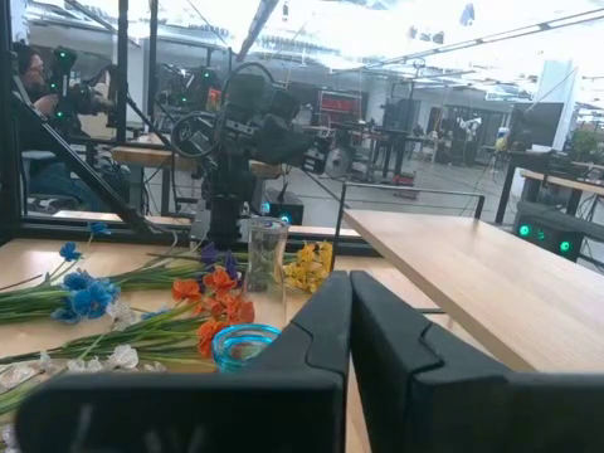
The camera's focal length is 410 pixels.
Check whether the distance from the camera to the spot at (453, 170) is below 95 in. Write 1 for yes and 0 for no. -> 0
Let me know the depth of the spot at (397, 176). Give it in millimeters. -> About 4614 mm.
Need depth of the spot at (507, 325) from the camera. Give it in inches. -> About 10.1 in.
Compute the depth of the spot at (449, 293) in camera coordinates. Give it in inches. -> About 11.7 in.
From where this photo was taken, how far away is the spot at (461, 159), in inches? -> About 179.8 in.
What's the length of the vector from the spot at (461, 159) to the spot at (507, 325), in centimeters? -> About 469.4 cm.
